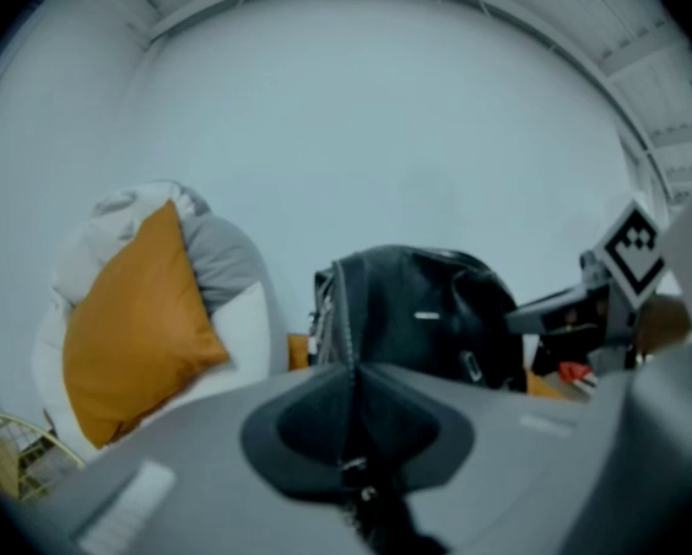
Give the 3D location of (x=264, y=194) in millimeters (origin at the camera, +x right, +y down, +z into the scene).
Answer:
(-274, -277, 560)

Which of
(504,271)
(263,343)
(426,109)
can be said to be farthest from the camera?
(504,271)

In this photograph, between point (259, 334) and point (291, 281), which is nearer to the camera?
point (259, 334)

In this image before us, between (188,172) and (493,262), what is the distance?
121.5cm

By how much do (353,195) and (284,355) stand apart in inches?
19.62

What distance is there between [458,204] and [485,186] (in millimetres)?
141

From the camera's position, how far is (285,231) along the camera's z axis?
57.6cm

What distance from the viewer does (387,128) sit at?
20.28 inches

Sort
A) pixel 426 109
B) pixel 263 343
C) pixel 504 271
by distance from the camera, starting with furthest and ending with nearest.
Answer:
pixel 504 271
pixel 426 109
pixel 263 343

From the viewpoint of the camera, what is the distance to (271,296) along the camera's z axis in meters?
0.356

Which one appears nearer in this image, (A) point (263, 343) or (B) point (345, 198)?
(A) point (263, 343)

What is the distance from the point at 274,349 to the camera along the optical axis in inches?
11.92

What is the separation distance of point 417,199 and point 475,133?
366 millimetres

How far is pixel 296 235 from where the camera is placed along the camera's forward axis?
578 millimetres

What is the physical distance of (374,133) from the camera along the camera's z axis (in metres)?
0.524

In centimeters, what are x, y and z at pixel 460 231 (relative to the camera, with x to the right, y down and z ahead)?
(39.3, -15.7, 56.3)

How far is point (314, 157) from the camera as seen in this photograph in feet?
1.801

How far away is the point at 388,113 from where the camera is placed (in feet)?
1.649

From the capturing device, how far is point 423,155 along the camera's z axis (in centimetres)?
52.6

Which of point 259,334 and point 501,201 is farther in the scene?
point 501,201

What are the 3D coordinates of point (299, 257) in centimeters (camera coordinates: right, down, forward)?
(-14.9, -6.6, 58.9)

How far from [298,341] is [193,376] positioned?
29.4 cm

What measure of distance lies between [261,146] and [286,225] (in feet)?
1.013
